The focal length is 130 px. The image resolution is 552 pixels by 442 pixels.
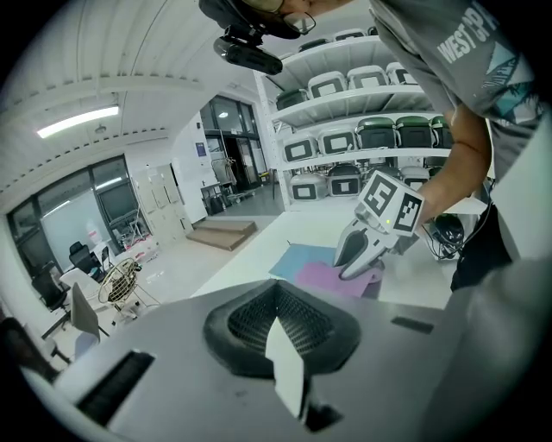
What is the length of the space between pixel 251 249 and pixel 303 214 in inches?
13.24

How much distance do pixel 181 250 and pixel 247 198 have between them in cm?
251.3

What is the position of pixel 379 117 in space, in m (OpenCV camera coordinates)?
(0.757, -0.728, 0.654)

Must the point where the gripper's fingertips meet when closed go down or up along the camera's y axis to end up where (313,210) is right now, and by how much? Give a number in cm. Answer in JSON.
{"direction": "up", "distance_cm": 11.4}

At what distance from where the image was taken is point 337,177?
1.072m

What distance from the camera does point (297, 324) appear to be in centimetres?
7.2

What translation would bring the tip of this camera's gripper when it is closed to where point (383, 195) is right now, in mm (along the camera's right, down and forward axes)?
(145, -85, 43)

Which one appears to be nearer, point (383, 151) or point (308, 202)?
point (383, 151)

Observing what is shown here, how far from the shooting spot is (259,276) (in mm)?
324

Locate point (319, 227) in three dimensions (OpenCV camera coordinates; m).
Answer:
(0.170, 0.039, 0.492)

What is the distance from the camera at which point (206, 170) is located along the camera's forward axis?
369.8 cm

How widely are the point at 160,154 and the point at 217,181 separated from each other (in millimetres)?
1908

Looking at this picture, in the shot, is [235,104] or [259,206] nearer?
[259,206]

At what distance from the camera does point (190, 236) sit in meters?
2.797

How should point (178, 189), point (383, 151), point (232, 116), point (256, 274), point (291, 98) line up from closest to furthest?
point (256, 274) → point (383, 151) → point (291, 98) → point (178, 189) → point (232, 116)

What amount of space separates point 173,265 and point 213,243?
33.03 inches

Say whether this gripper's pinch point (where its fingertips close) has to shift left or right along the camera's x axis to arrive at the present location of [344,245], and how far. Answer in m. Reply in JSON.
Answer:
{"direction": "right", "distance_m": 0.127}

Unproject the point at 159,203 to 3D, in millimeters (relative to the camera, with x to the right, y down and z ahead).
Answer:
(-2608, -321, 2349)

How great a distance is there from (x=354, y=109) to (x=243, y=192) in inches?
161.48

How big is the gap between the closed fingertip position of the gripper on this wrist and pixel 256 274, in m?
0.255

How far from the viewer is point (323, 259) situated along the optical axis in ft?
1.045

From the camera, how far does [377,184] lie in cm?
16.6

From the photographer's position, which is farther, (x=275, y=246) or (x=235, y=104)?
(x=235, y=104)

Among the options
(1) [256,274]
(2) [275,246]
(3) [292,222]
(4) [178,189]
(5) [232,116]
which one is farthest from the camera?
(5) [232,116]

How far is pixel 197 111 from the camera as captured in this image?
203.4cm

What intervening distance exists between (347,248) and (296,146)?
1.040m

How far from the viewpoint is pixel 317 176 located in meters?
1.122
